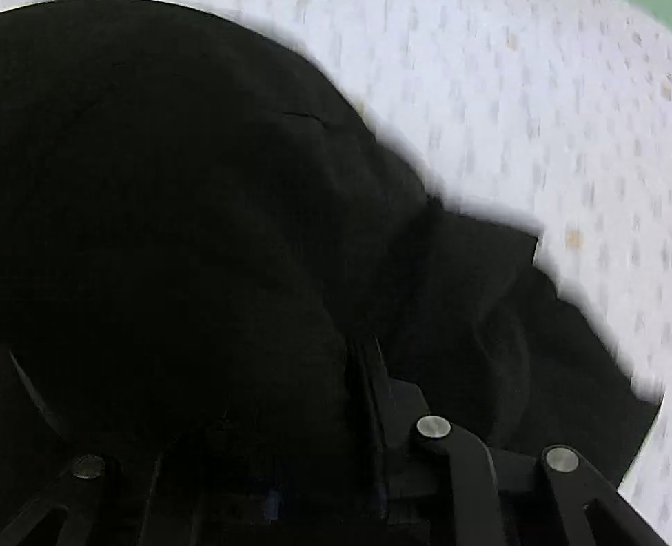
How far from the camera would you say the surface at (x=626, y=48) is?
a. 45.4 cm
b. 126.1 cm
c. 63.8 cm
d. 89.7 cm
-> a
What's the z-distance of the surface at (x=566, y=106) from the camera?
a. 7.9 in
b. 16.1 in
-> b
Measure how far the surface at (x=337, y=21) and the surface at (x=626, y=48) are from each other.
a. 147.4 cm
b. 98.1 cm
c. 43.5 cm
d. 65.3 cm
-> c
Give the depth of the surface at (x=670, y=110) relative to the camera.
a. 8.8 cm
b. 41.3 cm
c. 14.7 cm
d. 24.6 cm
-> b
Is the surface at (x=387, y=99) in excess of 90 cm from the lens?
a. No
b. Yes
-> a
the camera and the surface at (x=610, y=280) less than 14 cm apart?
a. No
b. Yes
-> a
